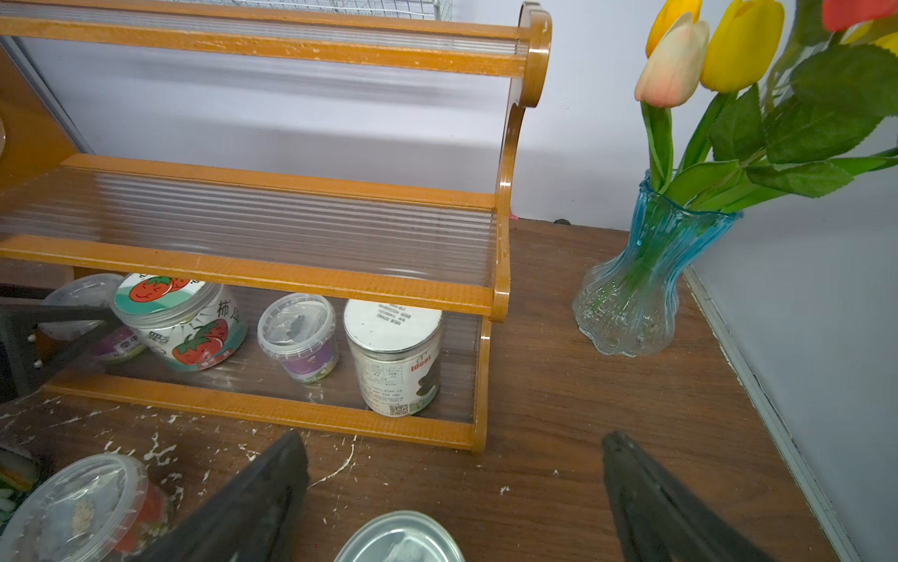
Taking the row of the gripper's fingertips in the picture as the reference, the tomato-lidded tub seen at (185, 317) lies above it.
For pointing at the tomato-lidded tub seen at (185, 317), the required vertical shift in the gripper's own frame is down.
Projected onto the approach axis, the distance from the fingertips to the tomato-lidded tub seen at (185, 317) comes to 18.2 cm.
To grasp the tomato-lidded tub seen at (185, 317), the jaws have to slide left.
